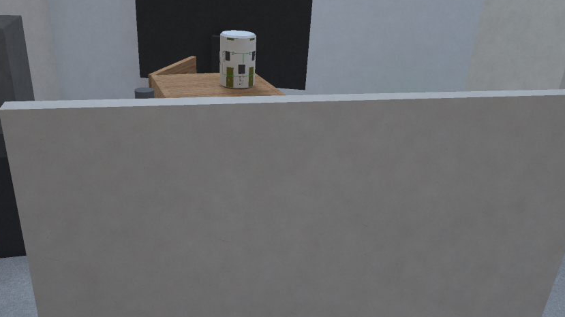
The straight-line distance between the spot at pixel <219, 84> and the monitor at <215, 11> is 43 cm.
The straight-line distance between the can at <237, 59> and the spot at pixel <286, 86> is 49 cm.
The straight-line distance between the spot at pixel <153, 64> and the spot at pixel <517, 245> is 116 cm.
